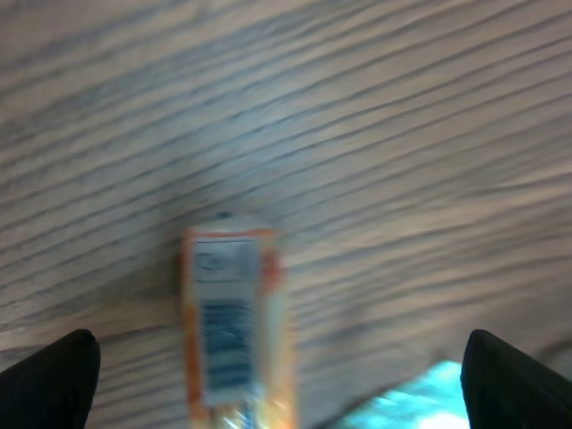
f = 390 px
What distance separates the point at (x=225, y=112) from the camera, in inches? About 6.0 in
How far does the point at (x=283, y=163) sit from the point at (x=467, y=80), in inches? About 3.6 in
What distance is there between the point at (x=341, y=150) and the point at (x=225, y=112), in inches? About 1.9 in
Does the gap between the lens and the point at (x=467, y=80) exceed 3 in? Yep
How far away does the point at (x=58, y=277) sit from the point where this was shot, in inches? About 5.5 in
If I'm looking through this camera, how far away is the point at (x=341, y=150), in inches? About 6.3 in
